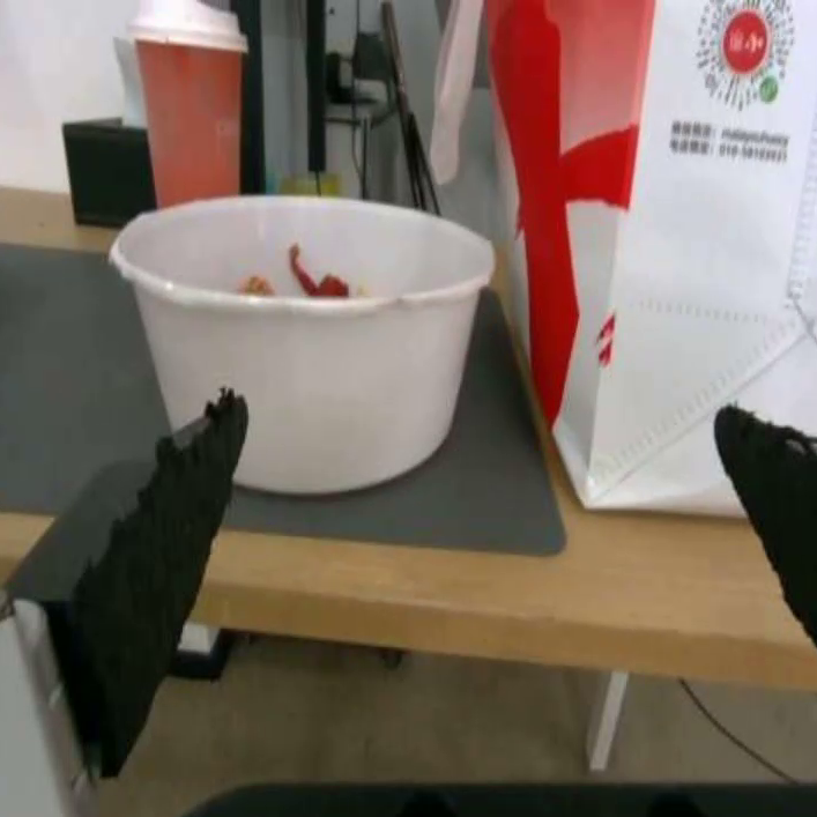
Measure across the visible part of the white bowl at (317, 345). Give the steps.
Real span ≈ 17.7 cm
Endpoints: (148, 341), (466, 349)
Span in pixels = sqrt((466 - 148)^2 + (349 - 341)^2) = 318 px
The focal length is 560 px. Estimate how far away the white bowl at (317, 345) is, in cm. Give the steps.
Depth = focal length * real span / span in pixels = 560 * 17.7 / 318 = 31.2 cm
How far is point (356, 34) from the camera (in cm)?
245.7
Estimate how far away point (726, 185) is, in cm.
28.3
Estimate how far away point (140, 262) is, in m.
0.335
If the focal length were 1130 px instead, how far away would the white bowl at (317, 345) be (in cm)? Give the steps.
Depth = focal length * real span / span in pixels = 1130 * 17.7 / 318 = 62.9 cm
